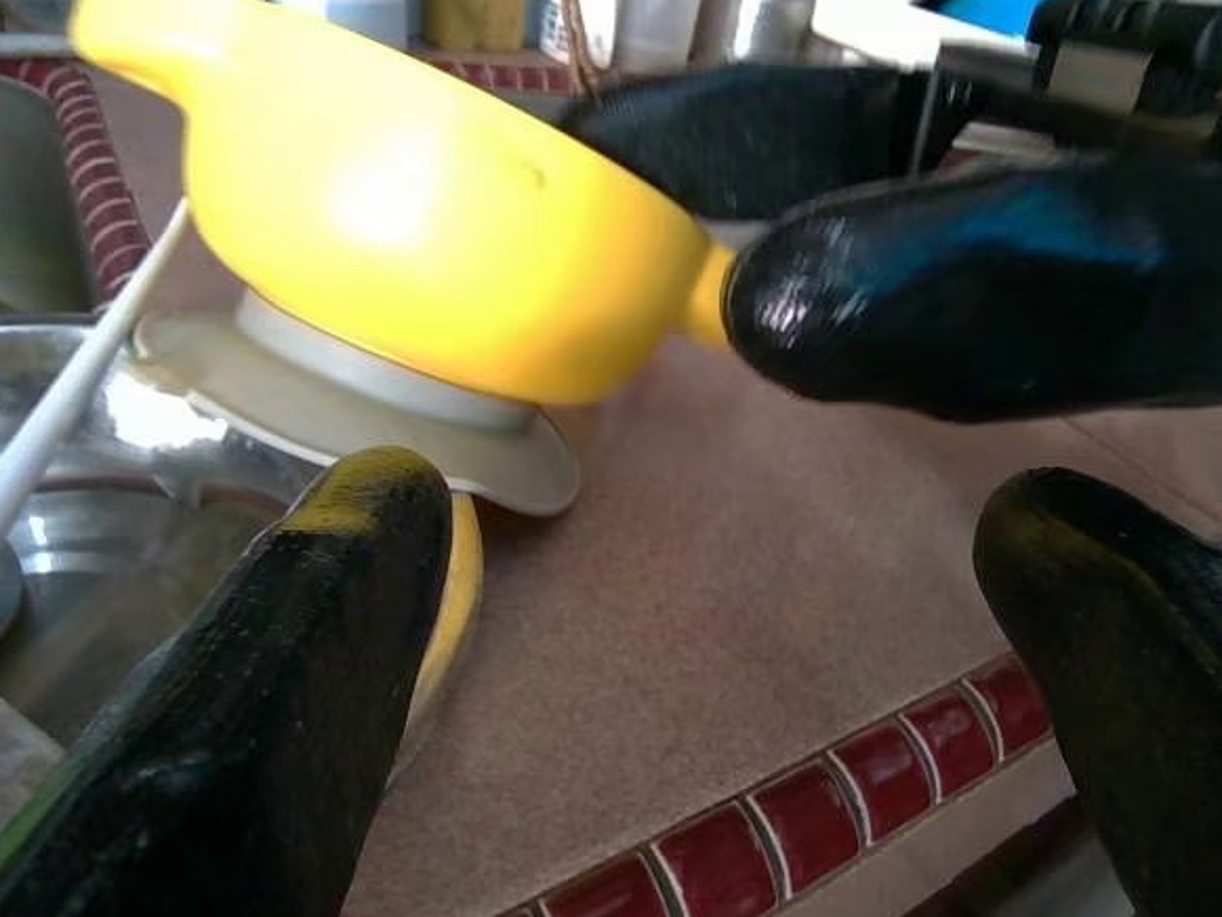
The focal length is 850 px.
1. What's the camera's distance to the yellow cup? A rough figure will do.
The depth is 132 mm.
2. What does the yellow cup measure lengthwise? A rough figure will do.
Approximately 108 mm.
